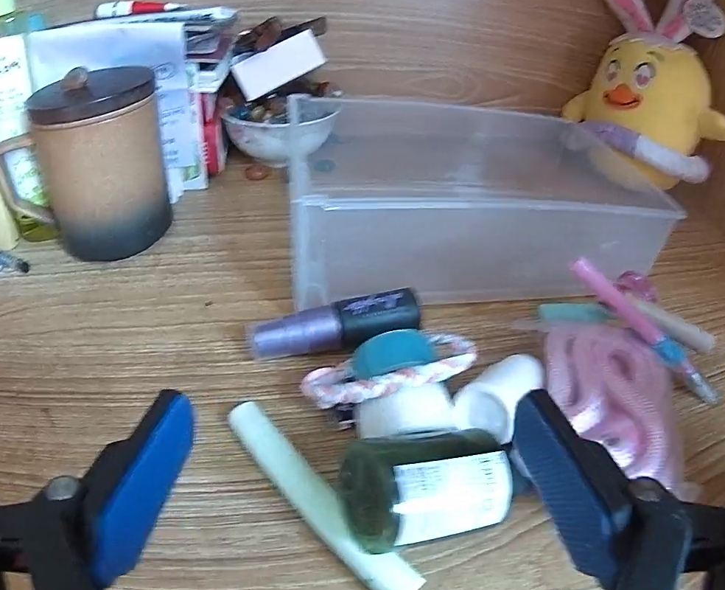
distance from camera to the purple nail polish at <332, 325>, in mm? 223 millimetres
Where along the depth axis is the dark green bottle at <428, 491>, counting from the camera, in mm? 132 millimetres
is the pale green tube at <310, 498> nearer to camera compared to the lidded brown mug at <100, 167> yes
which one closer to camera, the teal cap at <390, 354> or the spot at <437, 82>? the teal cap at <390, 354>
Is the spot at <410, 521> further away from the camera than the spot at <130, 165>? no
